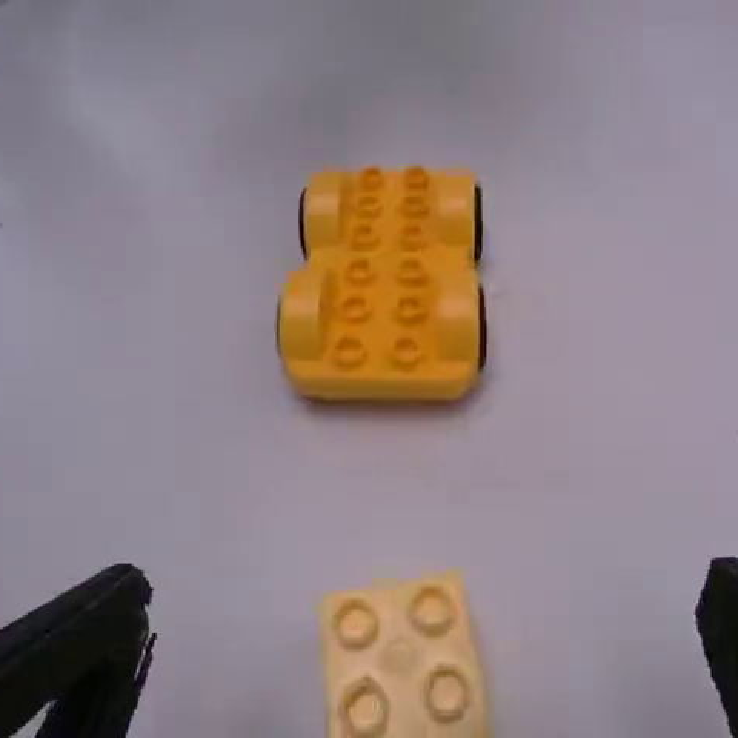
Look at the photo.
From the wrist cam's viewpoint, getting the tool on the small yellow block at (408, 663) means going down.
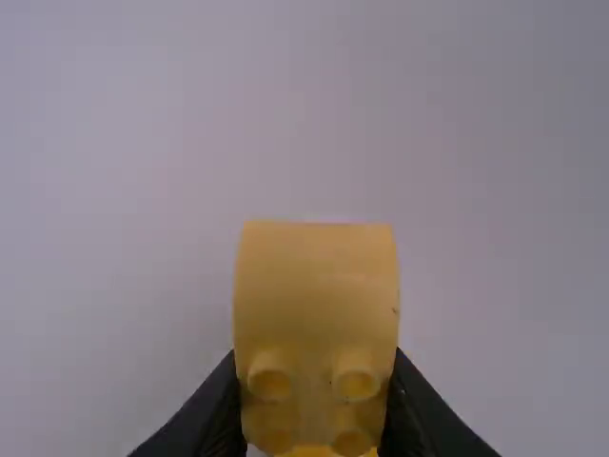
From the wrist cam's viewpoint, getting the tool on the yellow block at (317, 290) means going up.
